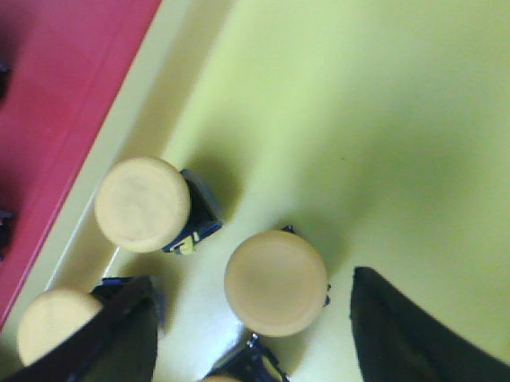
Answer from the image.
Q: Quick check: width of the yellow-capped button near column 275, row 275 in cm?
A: Approx. 3.8 cm
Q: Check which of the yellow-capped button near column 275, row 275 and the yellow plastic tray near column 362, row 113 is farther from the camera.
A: The yellow plastic tray
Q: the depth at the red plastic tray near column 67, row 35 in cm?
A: Approx. 27.0 cm
